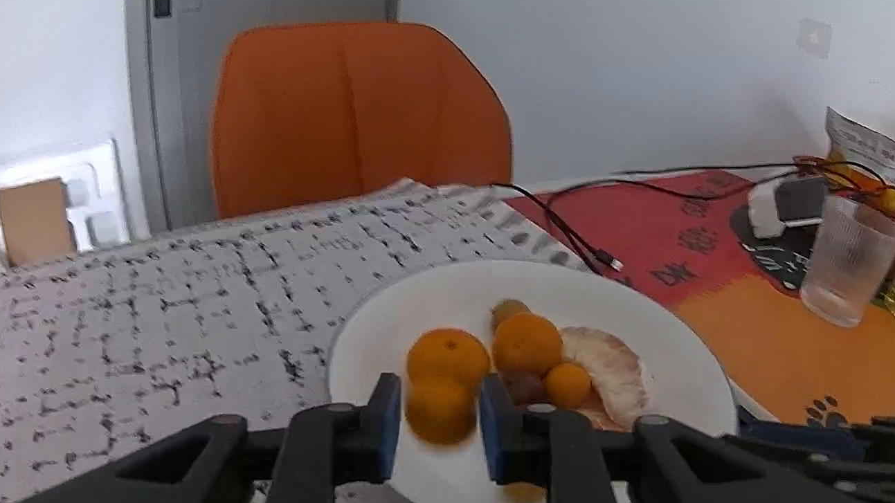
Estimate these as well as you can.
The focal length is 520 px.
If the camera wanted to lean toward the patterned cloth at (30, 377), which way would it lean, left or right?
left

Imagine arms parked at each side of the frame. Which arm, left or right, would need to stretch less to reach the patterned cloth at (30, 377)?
left

